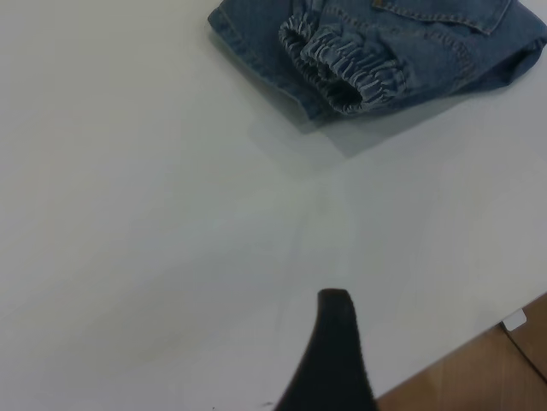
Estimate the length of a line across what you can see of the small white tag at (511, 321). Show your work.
Physical size ≈ 2.1 cm
Edge pixels: (504, 327), (524, 314)
Size in pixels = √((524 - 504)² + (327 - 314)²) = 24 px
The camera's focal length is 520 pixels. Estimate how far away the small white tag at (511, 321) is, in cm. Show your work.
Depth = focal length · physical size / size in pixels = 520 · 2.1 / 24 = 45.5 cm
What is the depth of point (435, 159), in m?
0.513
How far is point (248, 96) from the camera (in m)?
0.519
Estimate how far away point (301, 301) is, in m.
0.435
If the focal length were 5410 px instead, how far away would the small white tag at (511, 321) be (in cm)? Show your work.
Depth = focal length · physical size / size in pixels = 5410 · 2.1 / 24 = 473.4 cm
